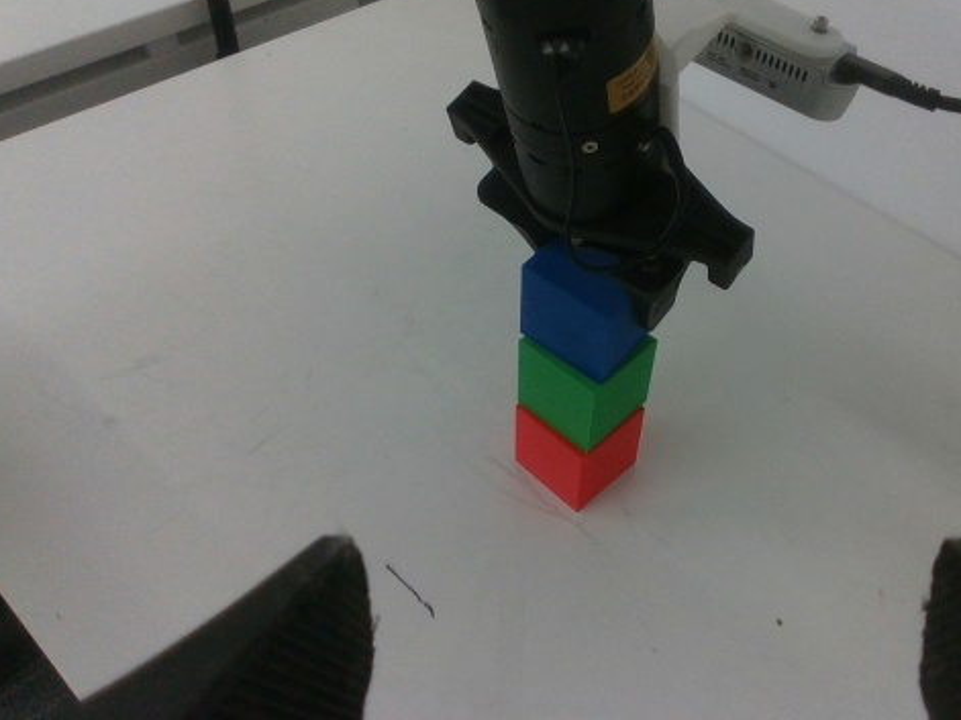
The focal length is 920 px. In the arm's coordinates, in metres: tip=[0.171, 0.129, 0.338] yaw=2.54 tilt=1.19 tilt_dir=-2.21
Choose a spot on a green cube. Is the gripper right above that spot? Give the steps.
Green cube: at (584, 406)
Where the gripper would land: below the picture
Offset right in the picture ≈ 0.005 m
Offset up in the picture ≈ 0.252 m
Picture right, in the arm's axes = (cos(yaw), sin(yaw)) = (cos(2.54), sin(2.54)) = (-0.824, 0.566)
Picture up, in the arm's axes = (-sin(yaw), cos(yaw)) = (-0.566, -0.824)
Move = offset right × picture right + offset up × picture up = 0.005 × (-0.824, 0.566) + 0.252 × (-0.566, -0.824) = (-0.147, -0.205) m
New position = tip + move = (0.171, 0.129) + (-0.147, -0.205) = (0.024, -0.076) m
Length of the move = √((-0.147)² + (-0.205)²) = 0.252 m
Lined up (within 0.02 m)? 0.252 ≥ 0.02, so no
